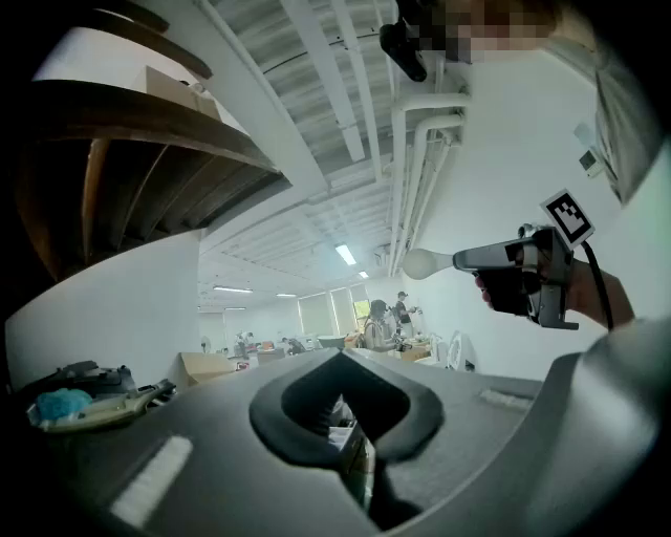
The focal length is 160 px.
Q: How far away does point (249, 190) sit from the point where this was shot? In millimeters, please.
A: 1303mm.
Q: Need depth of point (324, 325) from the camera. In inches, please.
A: 204.6in.
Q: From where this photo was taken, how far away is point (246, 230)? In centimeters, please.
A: 165.0cm.
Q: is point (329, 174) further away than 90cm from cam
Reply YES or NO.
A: YES.
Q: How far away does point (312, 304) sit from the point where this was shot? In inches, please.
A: 213.9in.
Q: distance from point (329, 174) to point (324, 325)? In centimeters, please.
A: 481.8cm.
